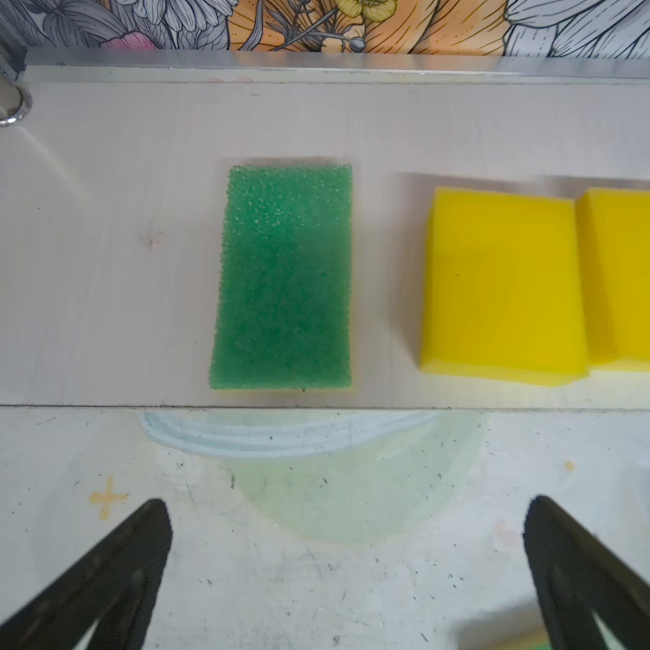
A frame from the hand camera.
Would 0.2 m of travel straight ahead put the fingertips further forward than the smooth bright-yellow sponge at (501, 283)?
yes

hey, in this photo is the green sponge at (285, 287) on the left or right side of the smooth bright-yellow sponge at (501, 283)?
left

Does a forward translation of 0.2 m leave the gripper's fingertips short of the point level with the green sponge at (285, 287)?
no

